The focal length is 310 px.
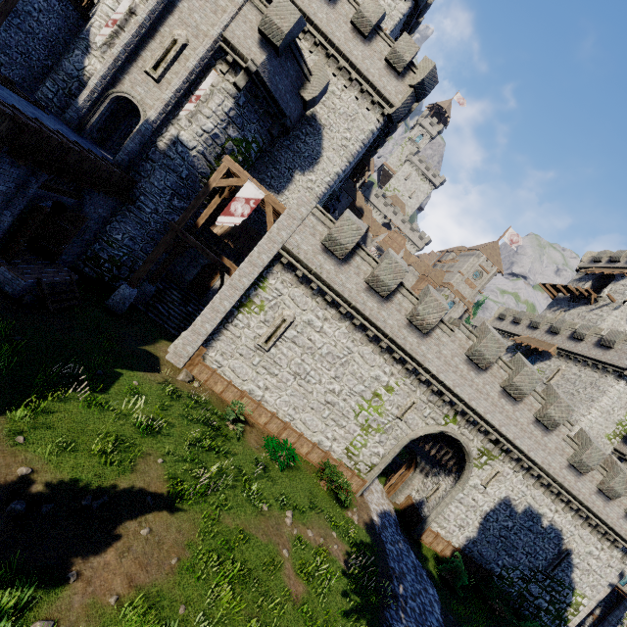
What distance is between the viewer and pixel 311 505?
560 inches

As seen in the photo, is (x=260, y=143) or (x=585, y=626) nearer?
(x=260, y=143)

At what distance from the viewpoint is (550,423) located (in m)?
18.2

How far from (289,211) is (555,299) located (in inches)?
1984

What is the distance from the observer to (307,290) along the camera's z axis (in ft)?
53.8

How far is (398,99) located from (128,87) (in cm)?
1596

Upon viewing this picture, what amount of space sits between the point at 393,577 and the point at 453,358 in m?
10.9

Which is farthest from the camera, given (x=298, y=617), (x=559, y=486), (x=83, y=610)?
(x=559, y=486)

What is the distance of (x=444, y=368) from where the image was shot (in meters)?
17.4

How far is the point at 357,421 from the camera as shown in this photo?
1803cm

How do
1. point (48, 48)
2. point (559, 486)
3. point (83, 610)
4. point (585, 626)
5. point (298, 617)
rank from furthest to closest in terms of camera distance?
point (585, 626), point (559, 486), point (48, 48), point (298, 617), point (83, 610)

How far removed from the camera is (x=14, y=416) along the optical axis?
8156 mm

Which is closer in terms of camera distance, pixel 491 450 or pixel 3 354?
pixel 3 354

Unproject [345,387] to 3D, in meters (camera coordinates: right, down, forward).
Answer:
(1.79, 4.16, 17.62)

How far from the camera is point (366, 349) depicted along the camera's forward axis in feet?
57.0

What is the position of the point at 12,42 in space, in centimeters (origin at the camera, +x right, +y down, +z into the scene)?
(-1363, -1226, 1419)

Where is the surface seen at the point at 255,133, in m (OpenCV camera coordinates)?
(-3.42, -10.55, 18.39)

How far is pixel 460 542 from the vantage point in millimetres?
20109

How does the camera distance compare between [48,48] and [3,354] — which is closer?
[3,354]

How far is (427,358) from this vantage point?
17266mm

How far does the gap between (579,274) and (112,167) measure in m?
59.5

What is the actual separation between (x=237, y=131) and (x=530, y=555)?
32472 millimetres

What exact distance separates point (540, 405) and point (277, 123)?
74.4 ft
